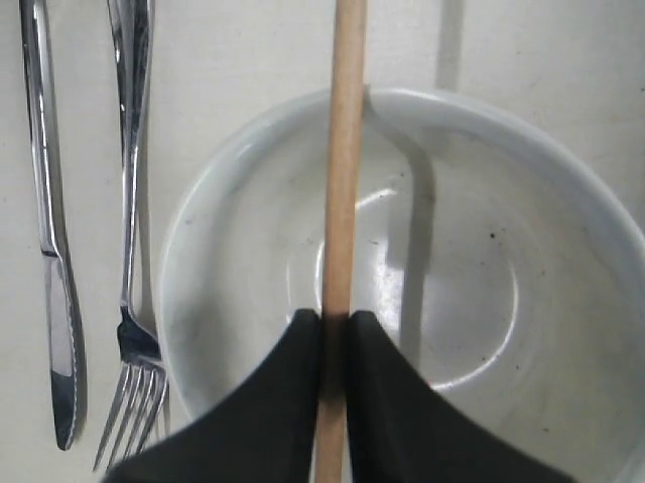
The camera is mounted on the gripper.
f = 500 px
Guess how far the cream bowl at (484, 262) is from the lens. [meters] 0.159 meters
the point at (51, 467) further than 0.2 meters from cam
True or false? true
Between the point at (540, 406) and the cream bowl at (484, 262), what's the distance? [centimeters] 4.5 centimeters
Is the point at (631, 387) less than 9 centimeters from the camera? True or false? false
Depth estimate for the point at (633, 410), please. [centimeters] 11.3 centimeters
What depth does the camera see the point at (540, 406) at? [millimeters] 149 millimeters
